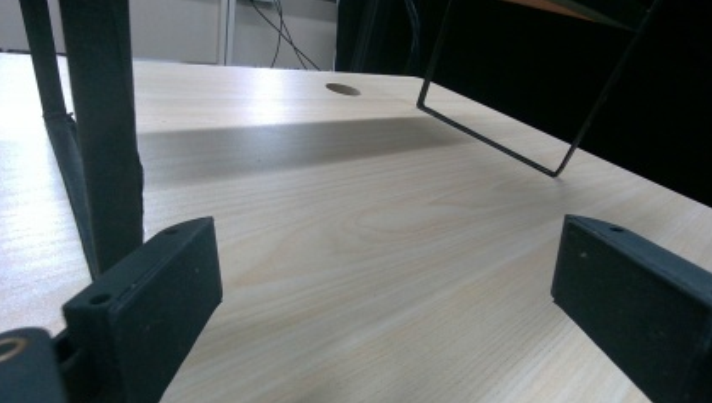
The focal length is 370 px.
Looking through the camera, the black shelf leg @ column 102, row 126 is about 0.089 m away.
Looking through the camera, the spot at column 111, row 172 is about 0.095 m away.
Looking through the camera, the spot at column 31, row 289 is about 0.144 m away.
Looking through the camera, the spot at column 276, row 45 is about 1.603 m away.
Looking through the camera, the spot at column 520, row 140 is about 0.498 m away.
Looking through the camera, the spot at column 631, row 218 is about 0.354 m away.
